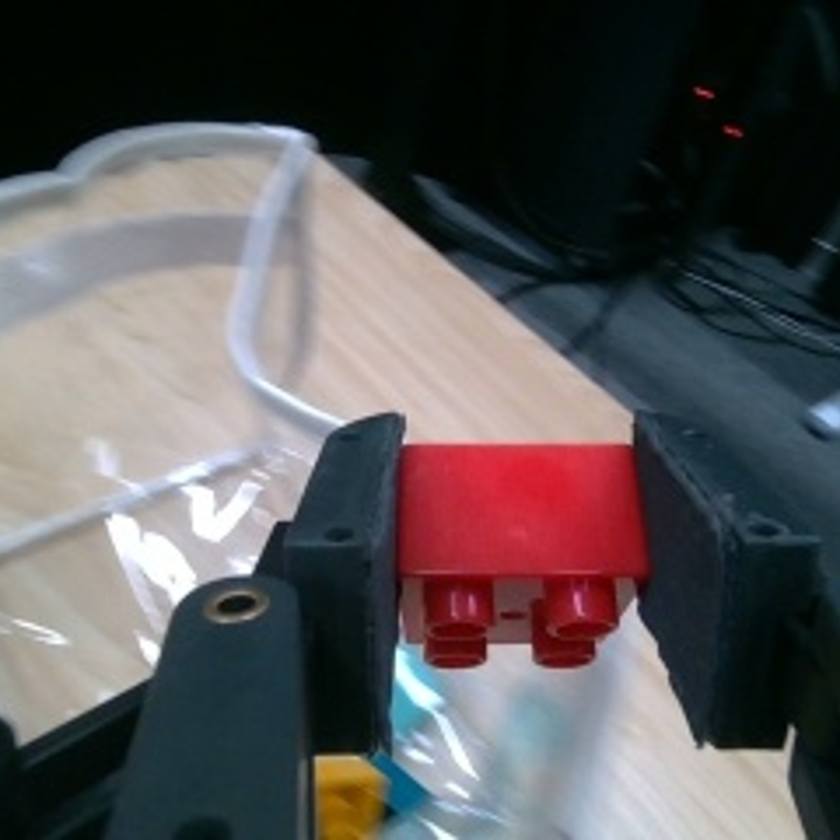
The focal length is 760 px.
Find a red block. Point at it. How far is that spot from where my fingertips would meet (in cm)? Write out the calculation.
Where the fingertips would meet: at (514, 465), depth ≈ 11.2 cm
Red block: at (523, 565), depth ≈ 8.9 cm
Forward = object depth − fingertip depth = 8.9 − 11.2 = -2.3 cm
Right of the fingertips ≈ -0.1 cm
Down from the fingertips ≈ 1.0 cm
Total distance = √(forward² + right² + down²) = √((-2.3)² + (-0.1)² + 1.0²) = 2.5 cm
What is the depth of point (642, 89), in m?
1.49
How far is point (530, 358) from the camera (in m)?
0.54
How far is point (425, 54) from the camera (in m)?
1.52
